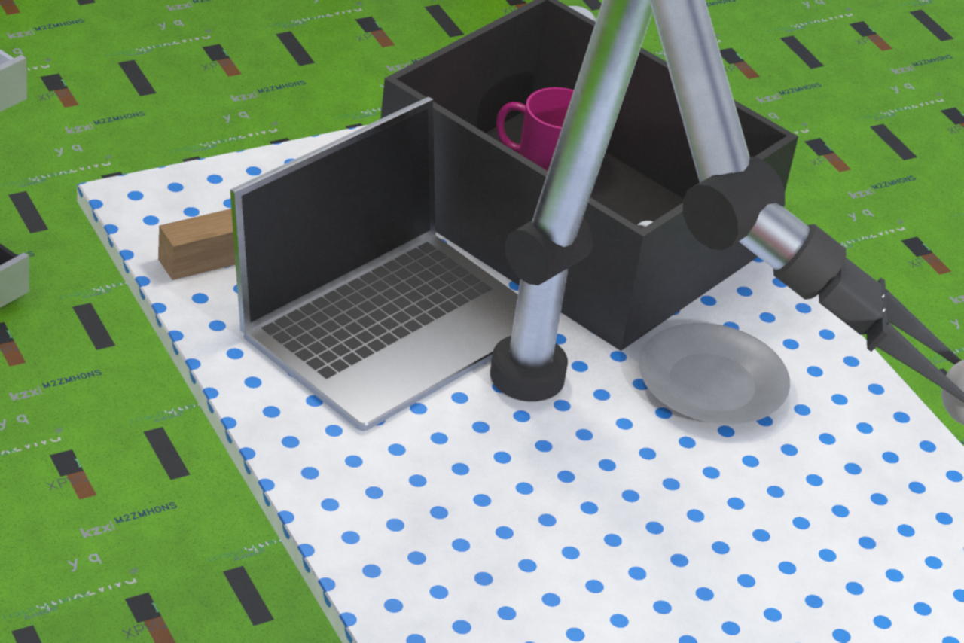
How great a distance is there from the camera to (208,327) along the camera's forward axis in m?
2.714

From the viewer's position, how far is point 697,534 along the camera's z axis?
2.544 metres

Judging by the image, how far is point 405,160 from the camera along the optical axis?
109.53 inches

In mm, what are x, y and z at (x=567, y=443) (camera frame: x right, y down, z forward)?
(95, 135, 2632)

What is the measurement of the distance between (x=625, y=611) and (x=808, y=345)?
51.2 cm

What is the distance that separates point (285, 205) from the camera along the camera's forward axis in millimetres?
2663

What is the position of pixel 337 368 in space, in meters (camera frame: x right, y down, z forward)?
(-0.162, 0.053, 2.665)

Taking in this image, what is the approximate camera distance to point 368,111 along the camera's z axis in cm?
471.5

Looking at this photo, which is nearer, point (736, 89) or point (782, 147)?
point (782, 147)

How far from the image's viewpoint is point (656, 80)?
2.946 m

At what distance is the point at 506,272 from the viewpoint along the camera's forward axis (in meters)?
2.841

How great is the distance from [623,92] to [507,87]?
0.655m

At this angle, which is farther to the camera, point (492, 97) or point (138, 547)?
point (138, 547)

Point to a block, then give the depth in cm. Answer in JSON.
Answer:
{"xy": [196, 245], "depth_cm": 275.6}

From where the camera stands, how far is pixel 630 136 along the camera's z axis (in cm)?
301.9

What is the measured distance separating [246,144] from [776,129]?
6.288ft

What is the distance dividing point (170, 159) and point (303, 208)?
1882 millimetres

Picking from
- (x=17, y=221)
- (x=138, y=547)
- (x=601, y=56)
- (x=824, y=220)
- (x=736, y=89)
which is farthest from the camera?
(x=736, y=89)
